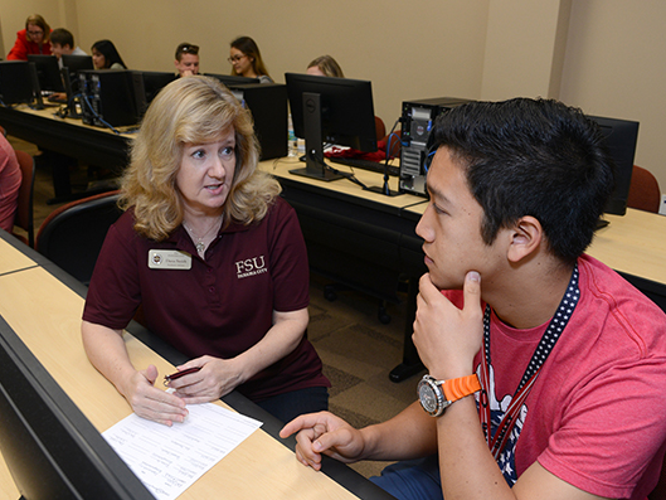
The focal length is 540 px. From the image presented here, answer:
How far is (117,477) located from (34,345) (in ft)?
2.34

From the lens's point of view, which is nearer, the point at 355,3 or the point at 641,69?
the point at 641,69

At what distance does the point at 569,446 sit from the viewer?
29.2 inches

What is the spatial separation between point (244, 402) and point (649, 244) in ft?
5.44

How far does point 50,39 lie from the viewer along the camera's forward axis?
6018mm

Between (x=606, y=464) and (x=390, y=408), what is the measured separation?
154cm

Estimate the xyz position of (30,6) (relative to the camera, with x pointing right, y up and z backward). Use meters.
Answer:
(-4.30, 3.46, -7.79)

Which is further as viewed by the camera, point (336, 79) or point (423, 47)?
point (423, 47)

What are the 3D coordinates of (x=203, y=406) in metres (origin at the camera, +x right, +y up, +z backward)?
(-0.25, -0.30, -1.04)

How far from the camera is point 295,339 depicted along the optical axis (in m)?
1.37

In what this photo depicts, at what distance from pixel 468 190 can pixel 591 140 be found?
195mm

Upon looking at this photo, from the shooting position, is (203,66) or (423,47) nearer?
(423,47)

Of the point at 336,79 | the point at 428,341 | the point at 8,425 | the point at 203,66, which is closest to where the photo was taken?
the point at 8,425

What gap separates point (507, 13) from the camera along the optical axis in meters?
3.66

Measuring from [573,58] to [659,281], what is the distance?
2.46m

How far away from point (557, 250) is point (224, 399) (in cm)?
68

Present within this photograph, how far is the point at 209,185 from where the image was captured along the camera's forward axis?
1360 millimetres

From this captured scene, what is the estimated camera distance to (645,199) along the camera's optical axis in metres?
2.48

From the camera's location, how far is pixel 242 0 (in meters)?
5.63

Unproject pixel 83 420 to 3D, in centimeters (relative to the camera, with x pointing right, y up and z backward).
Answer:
(-36, -24, -78)

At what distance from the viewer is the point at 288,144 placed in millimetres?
3425

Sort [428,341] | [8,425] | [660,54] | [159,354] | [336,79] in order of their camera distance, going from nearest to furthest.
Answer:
[8,425] → [428,341] → [159,354] → [336,79] → [660,54]

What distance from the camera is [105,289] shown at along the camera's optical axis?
1.24 metres
